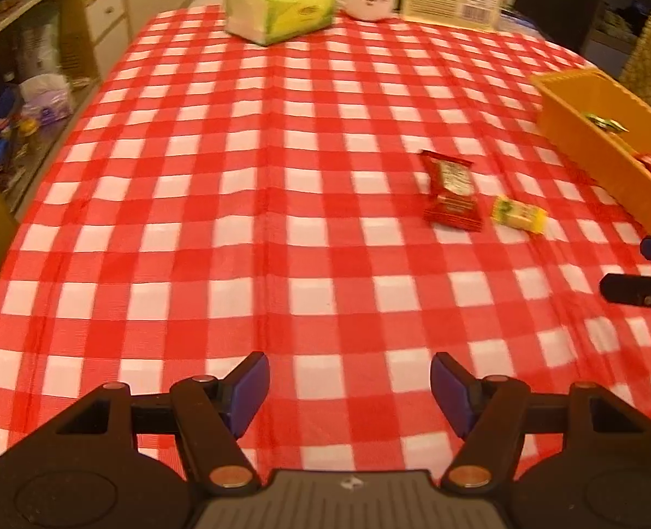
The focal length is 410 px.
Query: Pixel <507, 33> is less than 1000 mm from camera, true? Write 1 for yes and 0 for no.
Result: 1
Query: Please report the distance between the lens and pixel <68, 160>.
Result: 330 mm
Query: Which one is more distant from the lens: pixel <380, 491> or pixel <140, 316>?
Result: Pixel <140, 316>
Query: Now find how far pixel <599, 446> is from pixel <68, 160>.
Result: 428 mm
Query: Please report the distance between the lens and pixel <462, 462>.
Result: 62 mm
